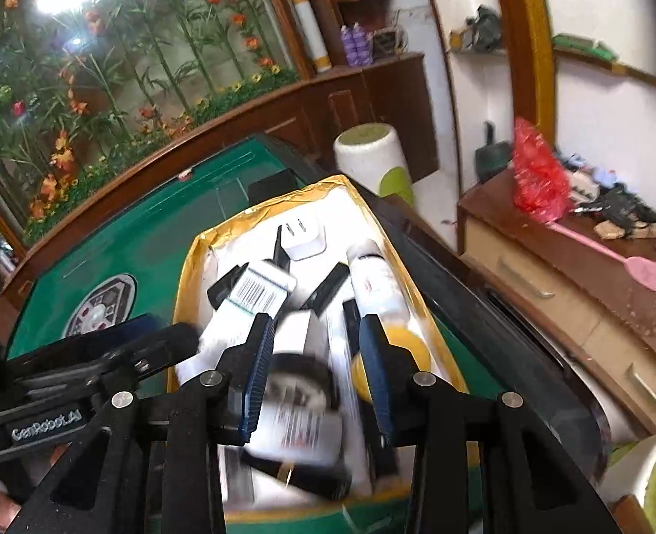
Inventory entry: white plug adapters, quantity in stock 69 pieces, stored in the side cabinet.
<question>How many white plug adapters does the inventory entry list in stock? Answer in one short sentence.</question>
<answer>The entry lists 69 pieces in stock.</answer>
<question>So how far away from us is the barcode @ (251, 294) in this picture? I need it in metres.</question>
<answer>0.192 metres</answer>
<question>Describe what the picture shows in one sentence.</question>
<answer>A black two-fingered gripper is held over a gold-rimmed white tray of small packages and containers on a green table, with a wooden cabinet and a plant display behind it.</answer>
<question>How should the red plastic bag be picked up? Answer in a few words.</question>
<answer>Pinch it gently, avoid tearing</answer>
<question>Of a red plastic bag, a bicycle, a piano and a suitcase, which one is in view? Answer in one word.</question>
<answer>Bag</answer>
